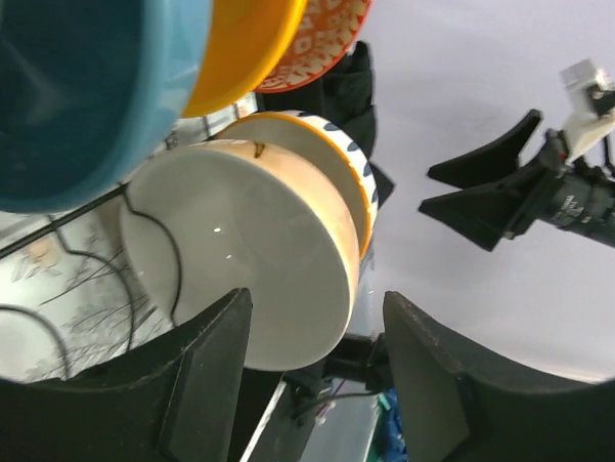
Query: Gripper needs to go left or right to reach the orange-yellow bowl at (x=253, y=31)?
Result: The answer is left.
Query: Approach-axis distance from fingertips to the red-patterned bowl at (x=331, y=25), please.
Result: That'd be 0.126 metres.
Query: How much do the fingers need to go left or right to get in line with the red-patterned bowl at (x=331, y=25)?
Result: About 0.006 metres to the right.
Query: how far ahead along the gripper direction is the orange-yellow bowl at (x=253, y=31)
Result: About 0.057 metres, forward only.
